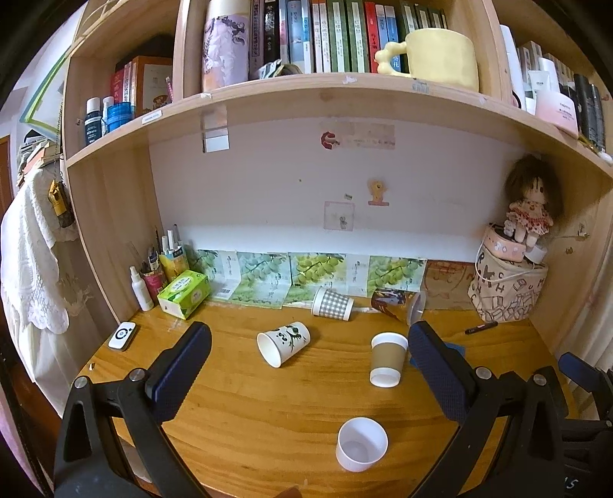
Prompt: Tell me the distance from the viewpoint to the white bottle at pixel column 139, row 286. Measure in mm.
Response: Around 524 mm

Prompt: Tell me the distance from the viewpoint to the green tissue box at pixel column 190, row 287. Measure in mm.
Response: Around 552 mm

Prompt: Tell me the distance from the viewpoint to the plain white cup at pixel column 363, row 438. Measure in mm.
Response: Around 257 mm

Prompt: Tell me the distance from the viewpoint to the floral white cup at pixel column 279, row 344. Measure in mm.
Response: Around 397 mm

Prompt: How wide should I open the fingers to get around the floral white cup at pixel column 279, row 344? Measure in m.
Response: Around 0.059 m

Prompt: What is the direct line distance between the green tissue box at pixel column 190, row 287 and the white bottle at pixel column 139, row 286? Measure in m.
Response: Around 0.164 m

